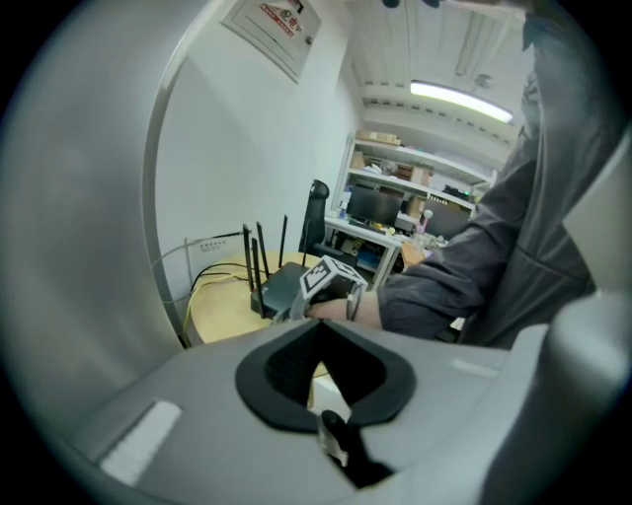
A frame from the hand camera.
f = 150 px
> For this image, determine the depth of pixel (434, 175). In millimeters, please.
~1777 millimeters.
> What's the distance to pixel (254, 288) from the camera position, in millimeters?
~383 millimeters.
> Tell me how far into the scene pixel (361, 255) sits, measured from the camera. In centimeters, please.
~236.1 centimeters.
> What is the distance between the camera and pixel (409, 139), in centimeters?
~181.2 centimeters.
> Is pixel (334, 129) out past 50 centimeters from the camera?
Yep.
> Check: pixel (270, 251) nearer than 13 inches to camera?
Nope.
